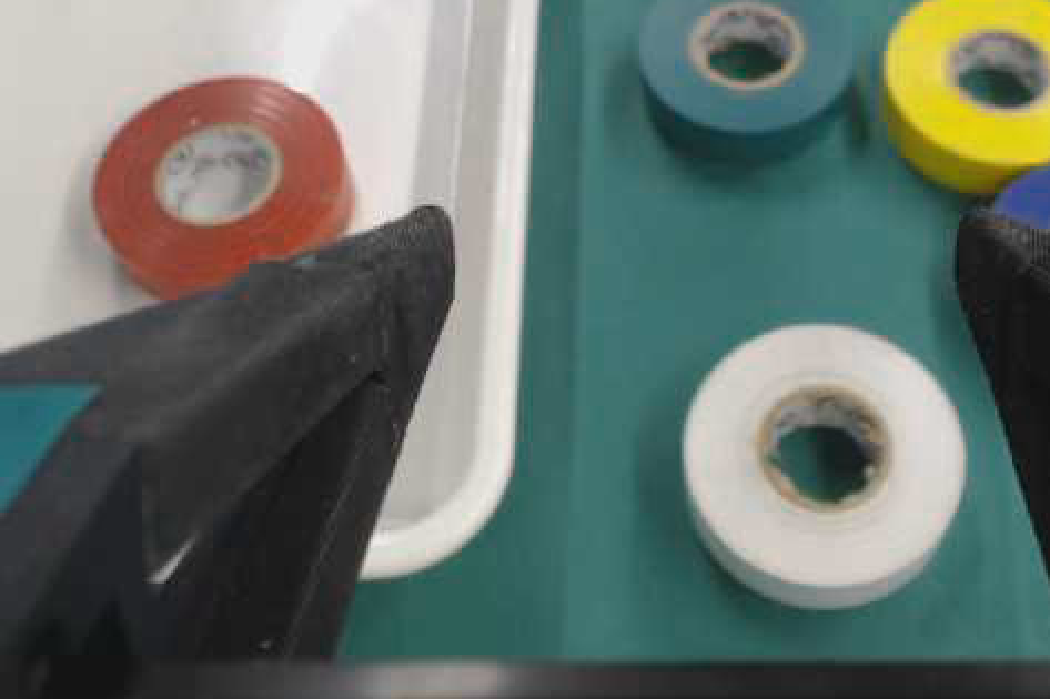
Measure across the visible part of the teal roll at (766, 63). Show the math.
Actual span ≈ 6.9 cm
Edge pixels: (640, 63), (851, 63)
Span in pixels = 851 - 640 = 211 px
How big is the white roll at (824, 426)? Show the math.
Actual span ≈ 7.9 cm
Edge pixels: (824, 325), (824, 606)
Span in pixels = 606 - 325 = 281 px
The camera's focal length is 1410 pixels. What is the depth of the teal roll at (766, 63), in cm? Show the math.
Depth = focal length * actual span / span in pixels = 1410 * 6.9 / 211 = 46.1 cm
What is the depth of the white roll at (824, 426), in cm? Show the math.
Depth = focal length * actual span / span in pixels = 1410 * 7.9 / 281 = 39.6 cm
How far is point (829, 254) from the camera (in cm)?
44.4
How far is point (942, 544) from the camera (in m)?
0.391
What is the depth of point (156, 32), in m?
0.489
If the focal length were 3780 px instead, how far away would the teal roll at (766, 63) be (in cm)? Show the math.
Depth = focal length * actual span / span in pixels = 3780 * 6.9 / 211 = 123.6 cm
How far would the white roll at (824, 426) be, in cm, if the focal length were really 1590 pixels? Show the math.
Depth = focal length * actual span / span in pixels = 1590 * 7.9 / 281 = 44.7 cm
